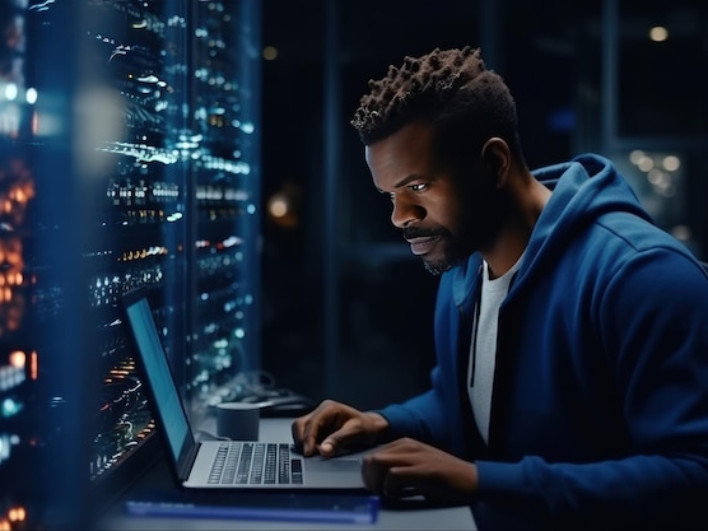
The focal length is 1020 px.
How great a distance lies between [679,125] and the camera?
564 cm

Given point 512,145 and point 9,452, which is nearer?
point 9,452

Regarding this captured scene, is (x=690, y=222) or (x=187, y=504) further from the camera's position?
(x=690, y=222)

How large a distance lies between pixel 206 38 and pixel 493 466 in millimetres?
1593

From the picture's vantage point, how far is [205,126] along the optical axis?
2493 mm

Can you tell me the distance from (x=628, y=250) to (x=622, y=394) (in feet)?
0.70

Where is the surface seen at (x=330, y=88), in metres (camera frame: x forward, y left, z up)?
(5.76, 0.13, 1.00)

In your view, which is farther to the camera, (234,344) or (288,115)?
(288,115)

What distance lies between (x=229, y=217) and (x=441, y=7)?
3286 mm

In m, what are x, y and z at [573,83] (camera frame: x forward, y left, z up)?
(5.61, -1.22, 1.01)

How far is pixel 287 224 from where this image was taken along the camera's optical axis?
20.2ft

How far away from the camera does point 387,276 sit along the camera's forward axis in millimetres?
6118

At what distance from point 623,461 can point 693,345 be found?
18 centimetres

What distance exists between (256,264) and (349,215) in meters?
2.94

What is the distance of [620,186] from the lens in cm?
173

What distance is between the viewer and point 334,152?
5729 mm

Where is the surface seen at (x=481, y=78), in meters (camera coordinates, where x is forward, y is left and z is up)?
(1.73, -0.22, 0.32)

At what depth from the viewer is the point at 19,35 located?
1.31 metres

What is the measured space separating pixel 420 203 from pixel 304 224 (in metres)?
4.48

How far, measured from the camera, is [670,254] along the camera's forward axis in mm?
1456

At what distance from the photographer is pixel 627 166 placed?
5401mm

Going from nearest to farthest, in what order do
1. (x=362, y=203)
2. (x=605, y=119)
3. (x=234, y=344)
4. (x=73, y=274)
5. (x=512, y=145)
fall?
(x=73, y=274) → (x=512, y=145) → (x=234, y=344) → (x=605, y=119) → (x=362, y=203)

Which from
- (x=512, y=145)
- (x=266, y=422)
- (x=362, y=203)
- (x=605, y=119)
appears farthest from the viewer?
(x=362, y=203)
